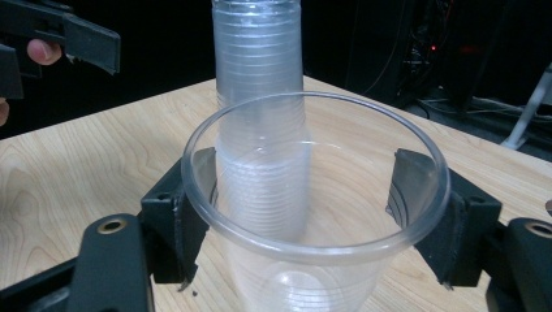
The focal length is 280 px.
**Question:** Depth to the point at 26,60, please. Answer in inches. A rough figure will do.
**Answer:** 8 inches

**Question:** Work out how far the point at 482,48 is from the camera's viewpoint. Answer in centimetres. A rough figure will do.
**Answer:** 130 centimetres

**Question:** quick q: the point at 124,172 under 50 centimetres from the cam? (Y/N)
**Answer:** Y

